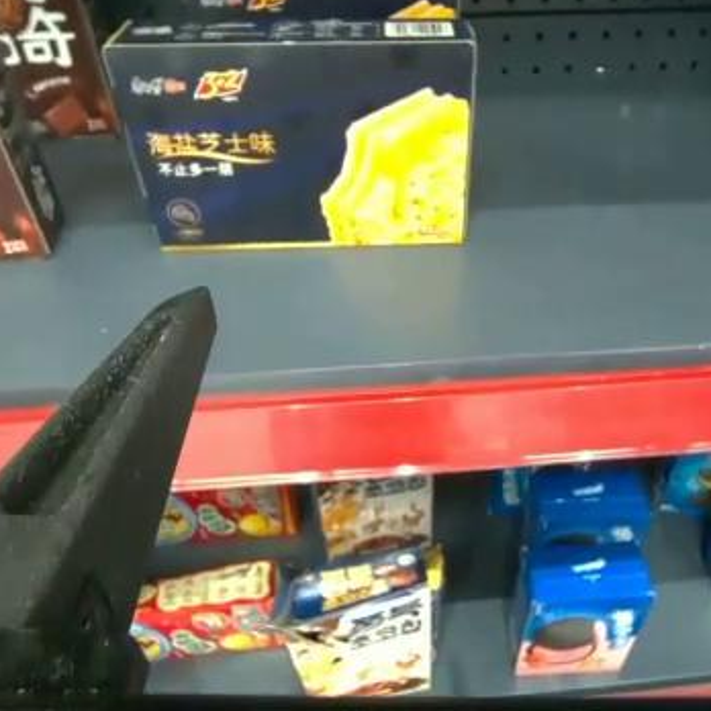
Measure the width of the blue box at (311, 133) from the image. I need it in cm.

10.2 centimetres

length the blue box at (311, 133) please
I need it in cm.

15.4 centimetres

